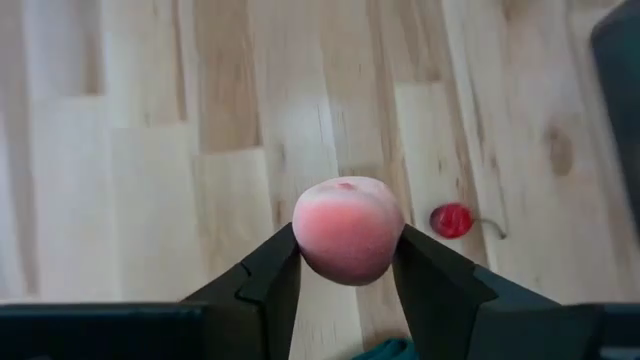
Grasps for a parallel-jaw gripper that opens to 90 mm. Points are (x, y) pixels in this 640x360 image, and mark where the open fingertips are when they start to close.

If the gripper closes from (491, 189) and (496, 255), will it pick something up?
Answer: No

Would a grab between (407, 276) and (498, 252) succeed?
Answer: No

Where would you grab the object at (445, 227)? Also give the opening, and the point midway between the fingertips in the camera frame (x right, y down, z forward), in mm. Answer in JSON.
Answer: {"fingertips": [[444, 188], [446, 256]], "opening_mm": 42, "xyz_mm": [77, 24, 202]}

